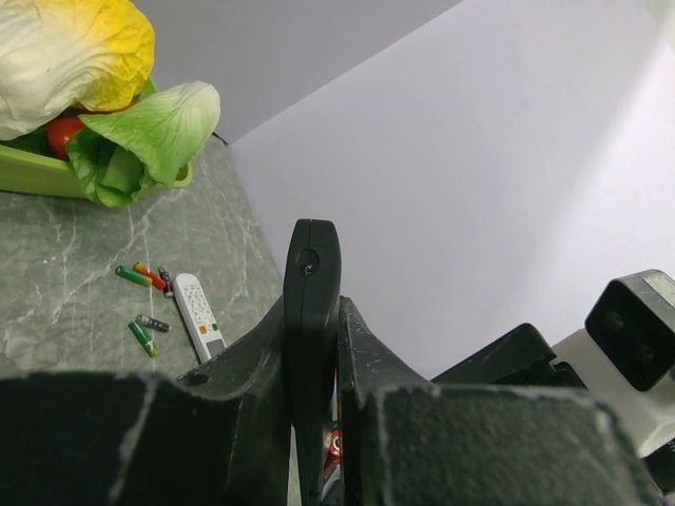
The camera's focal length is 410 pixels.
Depth comparison of point (647, 256) and point (110, 310): the farther is point (647, 256).
The photo places point (590, 199) at a depth of 765 mm.
Out of point (123, 17) and point (208, 77), the one further from the camera is point (208, 77).
In this image, the depth of point (582, 109) is roughly 781 mm.
The estimated depth of point (159, 81) from the camera is 732 mm.
